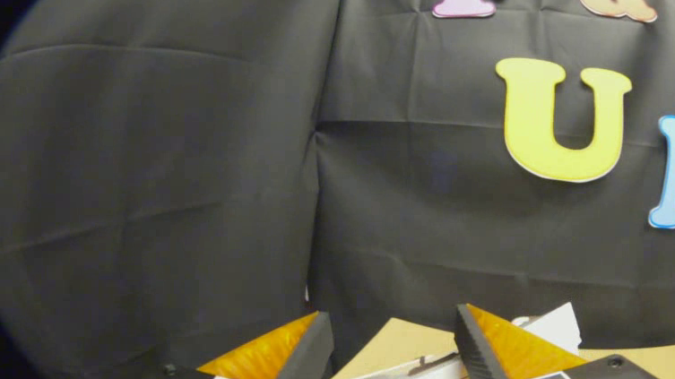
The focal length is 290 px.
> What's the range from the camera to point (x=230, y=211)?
approximately 723 mm
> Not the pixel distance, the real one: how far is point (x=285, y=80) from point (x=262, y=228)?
approximately 505 mm
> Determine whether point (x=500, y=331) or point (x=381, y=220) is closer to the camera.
point (x=500, y=331)
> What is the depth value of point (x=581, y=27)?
approximately 437 mm
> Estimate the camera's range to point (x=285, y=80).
approximately 817 mm
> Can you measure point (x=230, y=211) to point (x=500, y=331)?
approximately 716 mm
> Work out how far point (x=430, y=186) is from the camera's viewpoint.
approximately 711 mm
